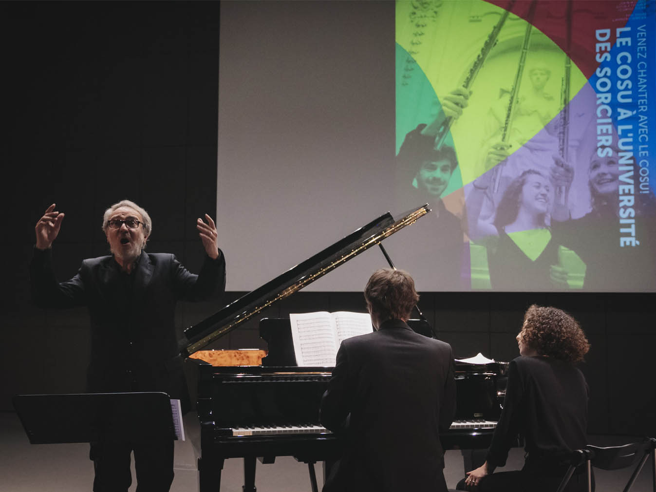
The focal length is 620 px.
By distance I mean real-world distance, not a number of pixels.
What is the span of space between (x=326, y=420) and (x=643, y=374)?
4.46m

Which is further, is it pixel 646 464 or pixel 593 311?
pixel 593 311

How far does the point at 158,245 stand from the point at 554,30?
4.23 meters

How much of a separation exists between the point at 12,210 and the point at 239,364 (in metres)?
4.28

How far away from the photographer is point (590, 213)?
5096 mm

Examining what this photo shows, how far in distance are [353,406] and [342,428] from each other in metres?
0.14

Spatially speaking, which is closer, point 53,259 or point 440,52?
point 440,52

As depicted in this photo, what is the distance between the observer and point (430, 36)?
537cm

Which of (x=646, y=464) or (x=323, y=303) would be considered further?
(x=323, y=303)

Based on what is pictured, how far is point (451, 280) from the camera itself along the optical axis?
5341 mm

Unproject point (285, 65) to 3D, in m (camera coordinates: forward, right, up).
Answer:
(5.67, -0.39, 1.66)

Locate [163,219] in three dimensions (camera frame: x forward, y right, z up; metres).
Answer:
(6.29, -1.67, 0.27)

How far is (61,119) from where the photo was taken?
6.48m

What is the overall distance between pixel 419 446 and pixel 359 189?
3.78 metres

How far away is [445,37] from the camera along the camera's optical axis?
5330mm

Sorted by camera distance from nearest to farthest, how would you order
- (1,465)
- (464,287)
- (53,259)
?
(1,465), (464,287), (53,259)

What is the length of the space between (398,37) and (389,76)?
353 mm

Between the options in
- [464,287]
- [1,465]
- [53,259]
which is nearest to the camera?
[1,465]

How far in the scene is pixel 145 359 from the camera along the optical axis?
95.5 inches

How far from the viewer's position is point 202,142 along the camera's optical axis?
6.24 meters

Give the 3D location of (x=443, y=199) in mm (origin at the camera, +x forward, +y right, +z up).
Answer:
(5318, 1002, 402)

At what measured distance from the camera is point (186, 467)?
175 inches

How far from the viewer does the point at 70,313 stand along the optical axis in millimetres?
6392
